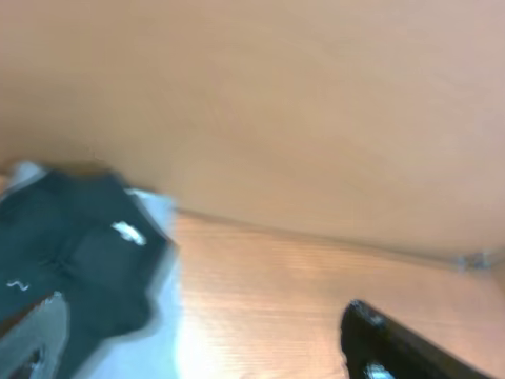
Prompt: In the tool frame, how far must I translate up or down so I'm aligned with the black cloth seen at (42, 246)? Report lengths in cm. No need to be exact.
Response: 11 centimeters down.

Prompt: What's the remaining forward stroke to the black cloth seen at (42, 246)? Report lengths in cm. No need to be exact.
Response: 19 centimeters.

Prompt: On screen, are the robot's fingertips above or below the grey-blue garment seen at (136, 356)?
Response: Above.

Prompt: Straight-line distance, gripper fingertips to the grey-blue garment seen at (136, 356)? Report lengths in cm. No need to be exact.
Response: 32 centimeters.

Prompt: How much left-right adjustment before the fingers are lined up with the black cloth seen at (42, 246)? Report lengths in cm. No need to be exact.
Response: 15 centimeters to the left.

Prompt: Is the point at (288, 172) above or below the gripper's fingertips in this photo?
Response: Above.

